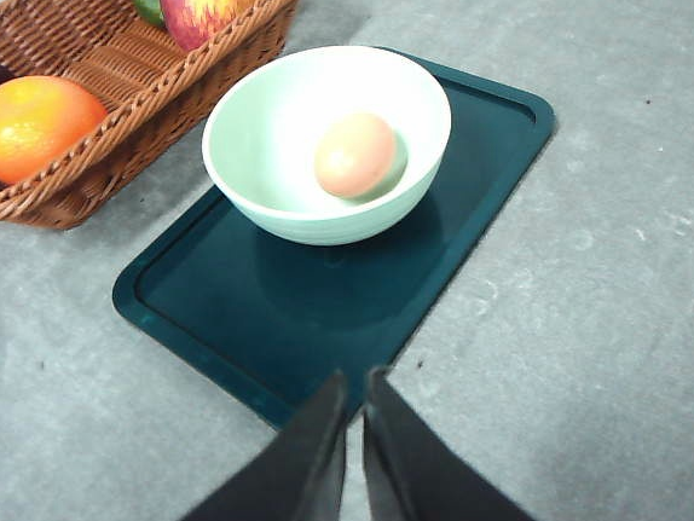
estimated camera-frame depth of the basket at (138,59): 449 mm.
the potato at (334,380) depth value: Potato not found.
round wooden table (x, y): Not found.
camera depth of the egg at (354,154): 305 mm.
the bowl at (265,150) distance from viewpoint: 335 mm.
